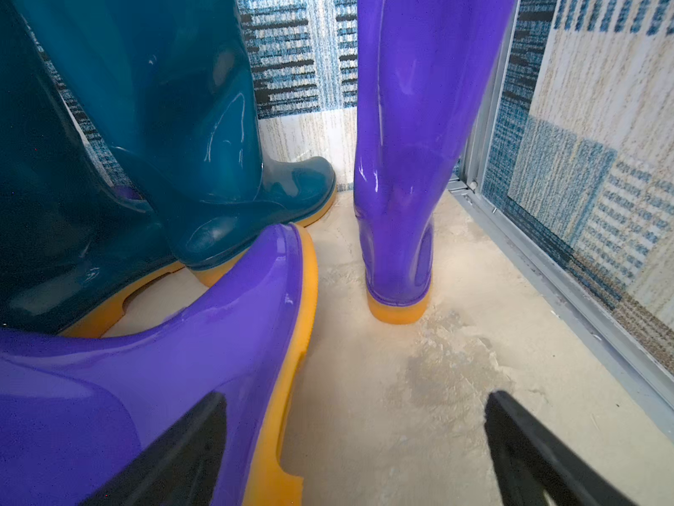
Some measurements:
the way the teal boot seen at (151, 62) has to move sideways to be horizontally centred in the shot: right.
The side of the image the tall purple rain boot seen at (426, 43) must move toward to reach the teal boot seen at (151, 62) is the left.
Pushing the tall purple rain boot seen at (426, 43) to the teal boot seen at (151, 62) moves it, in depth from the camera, farther
